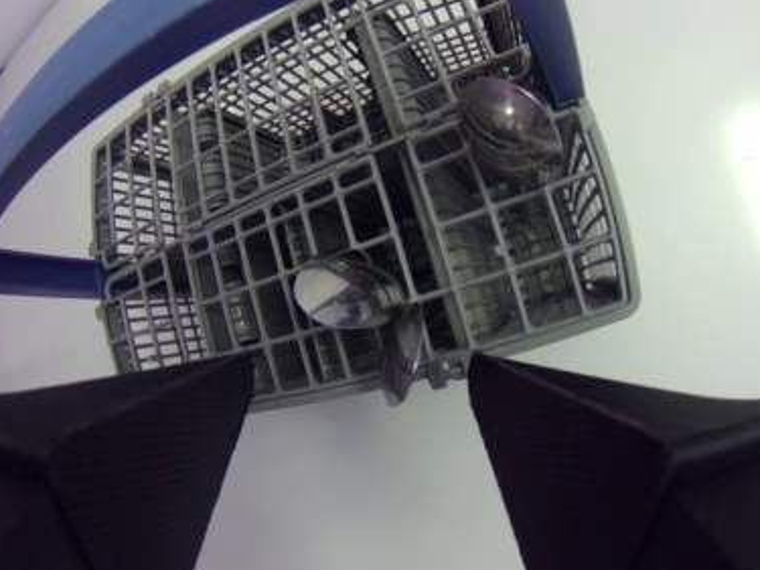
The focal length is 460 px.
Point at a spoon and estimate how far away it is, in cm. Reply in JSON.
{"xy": [351, 297], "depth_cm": 12.5}
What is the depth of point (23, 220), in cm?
47.2
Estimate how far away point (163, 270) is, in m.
0.18
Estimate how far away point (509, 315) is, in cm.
13.4
